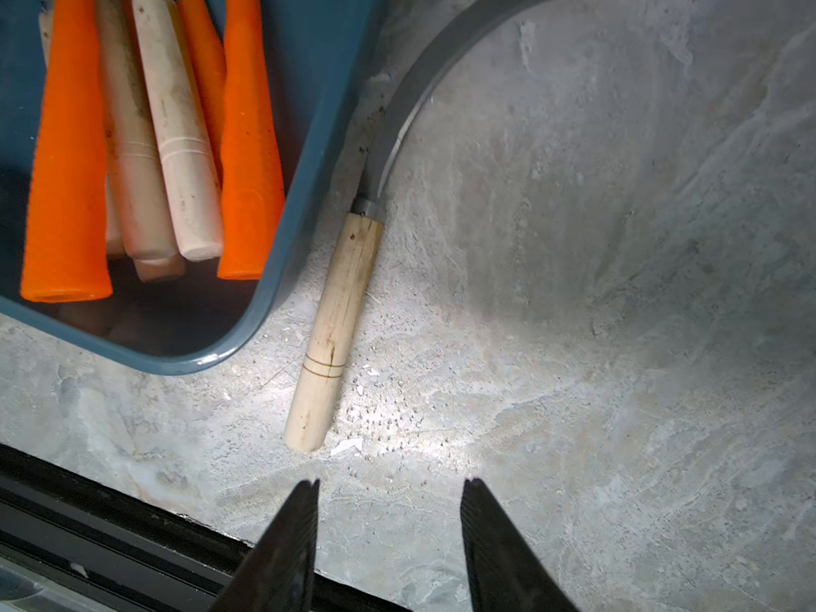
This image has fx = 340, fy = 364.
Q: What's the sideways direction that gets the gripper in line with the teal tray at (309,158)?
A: left
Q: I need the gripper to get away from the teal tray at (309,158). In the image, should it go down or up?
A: down
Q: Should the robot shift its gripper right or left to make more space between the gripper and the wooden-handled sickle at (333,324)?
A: right
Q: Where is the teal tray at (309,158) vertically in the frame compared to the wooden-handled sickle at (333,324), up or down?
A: up
